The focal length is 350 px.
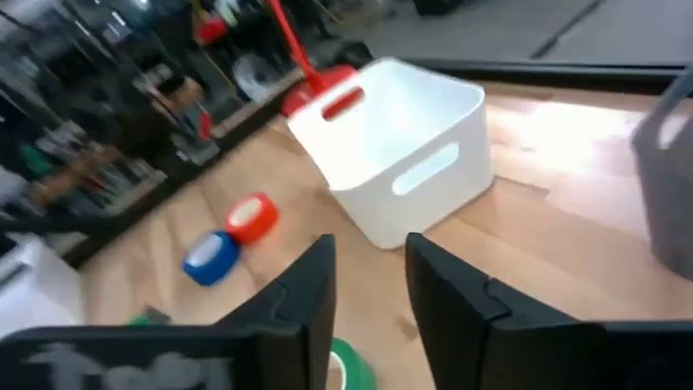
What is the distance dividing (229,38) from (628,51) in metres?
3.818

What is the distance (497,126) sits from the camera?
351 mm

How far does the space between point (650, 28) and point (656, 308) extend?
7.509 ft

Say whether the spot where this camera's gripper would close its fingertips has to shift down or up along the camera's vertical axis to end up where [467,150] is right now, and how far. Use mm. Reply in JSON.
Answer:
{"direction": "up", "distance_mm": 51}

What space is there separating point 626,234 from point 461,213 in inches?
4.23

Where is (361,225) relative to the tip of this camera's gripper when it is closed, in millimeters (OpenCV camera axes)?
(3, 6, 172)

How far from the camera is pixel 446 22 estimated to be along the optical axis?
3148mm

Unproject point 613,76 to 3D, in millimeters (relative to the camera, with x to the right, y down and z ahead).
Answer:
(236, -104, 305)

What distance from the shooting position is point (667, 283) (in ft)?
0.613

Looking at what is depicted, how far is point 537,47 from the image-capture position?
7.015 feet

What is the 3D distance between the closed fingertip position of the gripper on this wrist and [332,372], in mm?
166

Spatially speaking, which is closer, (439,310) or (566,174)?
(439,310)

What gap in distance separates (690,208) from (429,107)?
0.232m

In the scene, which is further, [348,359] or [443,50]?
[443,50]

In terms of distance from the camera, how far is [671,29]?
5.538ft

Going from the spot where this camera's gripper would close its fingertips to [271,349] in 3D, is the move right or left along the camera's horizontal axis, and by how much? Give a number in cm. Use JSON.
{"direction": "left", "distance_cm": 1.9}

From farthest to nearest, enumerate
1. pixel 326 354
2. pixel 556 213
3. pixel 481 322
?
1. pixel 556 213
2. pixel 326 354
3. pixel 481 322

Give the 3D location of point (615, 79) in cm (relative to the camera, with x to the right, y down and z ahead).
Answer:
(23.8, -10.1, 30.4)

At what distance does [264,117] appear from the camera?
68.0 cm

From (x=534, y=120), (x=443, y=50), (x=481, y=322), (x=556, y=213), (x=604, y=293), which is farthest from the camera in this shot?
(x=443, y=50)

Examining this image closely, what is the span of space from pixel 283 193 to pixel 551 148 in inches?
11.80

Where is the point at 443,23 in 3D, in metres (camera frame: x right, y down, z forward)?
(0.898, -1.546, 3.154)

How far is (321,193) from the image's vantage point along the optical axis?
411 mm

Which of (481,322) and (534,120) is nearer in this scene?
(481,322)

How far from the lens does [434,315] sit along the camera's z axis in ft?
0.269

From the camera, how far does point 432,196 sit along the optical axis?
0.893 feet

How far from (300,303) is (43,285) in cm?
51.6
